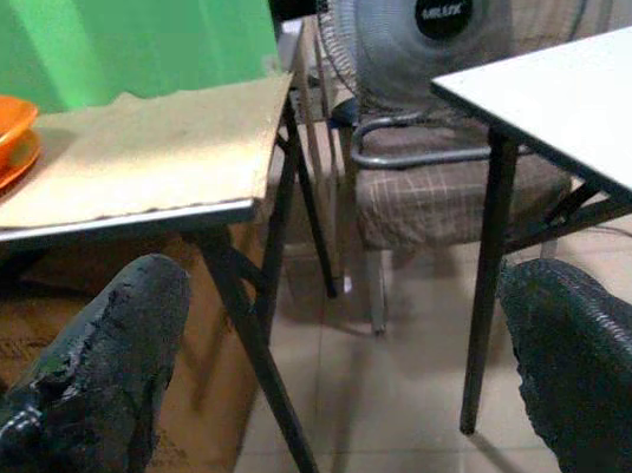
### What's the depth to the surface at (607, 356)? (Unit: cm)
About 6.9 centimetres.

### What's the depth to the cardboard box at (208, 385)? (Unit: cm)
About 83.4 centimetres.

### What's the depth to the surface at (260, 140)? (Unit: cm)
About 50.1 centimetres.

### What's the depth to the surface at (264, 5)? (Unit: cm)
About 61.0 centimetres.

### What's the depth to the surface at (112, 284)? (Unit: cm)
About 8.1 centimetres.

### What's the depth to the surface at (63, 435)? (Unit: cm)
About 6.0 centimetres.

